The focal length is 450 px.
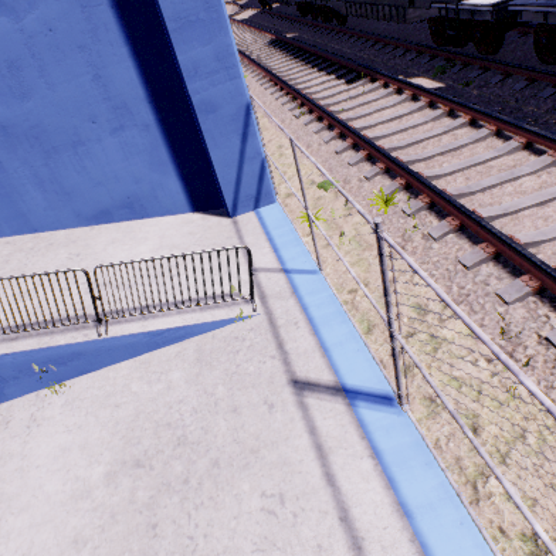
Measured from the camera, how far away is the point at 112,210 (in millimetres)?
8489

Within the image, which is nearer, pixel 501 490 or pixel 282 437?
pixel 501 490

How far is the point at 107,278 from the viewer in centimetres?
700

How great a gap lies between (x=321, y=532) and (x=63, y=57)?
7.48m

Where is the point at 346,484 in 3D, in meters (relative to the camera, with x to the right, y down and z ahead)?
(0.58, 1.83, 4.20)

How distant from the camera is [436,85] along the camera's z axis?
38.2ft

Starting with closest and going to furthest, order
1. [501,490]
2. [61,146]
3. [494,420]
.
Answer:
[501,490] < [494,420] < [61,146]

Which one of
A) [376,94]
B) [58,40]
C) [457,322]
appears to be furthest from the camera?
[376,94]

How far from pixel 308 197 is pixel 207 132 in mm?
2274

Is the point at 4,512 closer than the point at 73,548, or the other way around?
the point at 73,548

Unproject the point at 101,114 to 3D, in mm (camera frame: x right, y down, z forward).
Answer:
(-3094, -2859, 7504)

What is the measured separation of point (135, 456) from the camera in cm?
487

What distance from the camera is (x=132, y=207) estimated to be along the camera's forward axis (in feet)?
28.1

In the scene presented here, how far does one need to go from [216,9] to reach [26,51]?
310cm

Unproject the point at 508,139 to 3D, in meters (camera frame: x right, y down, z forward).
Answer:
(3.98, -2.45, 8.40)

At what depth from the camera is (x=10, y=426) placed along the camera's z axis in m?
5.61

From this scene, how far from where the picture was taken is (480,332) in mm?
2517

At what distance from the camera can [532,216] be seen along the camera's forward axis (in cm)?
658

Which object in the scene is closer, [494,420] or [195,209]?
[494,420]

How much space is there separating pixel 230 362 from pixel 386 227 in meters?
3.32

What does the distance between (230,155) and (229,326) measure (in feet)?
11.1

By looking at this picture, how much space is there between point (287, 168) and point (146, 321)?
5.33 m

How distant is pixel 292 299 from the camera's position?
6.37 meters
